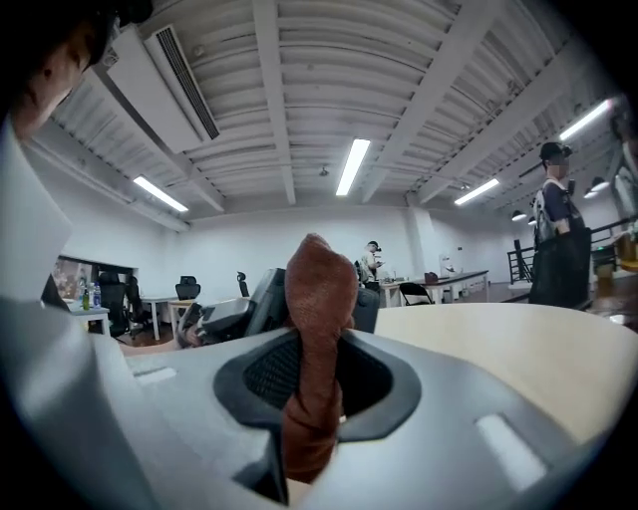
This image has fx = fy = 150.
The spot at [392, 268] is more remote from the camera than the spot at [402, 158] by 0.99m.
The spot at [291, 130] is at a depth of 1.84m.
The z-distance from the camera to the spot at [266, 190] is 3.31m.
The estimated distance from the spot at [392, 268] to the spot at [317, 220] is 2.14m.
From the viewpoint of this photo, the spot at [417, 140] is 1.98m away.
The spot at [402, 158] and the spot at [445, 298] sit about 3.37m from each other.
The scene depth at the spot at [445, 298] is 3.03m.
The range from the camera to the spot at [317, 220] is 3.52m.
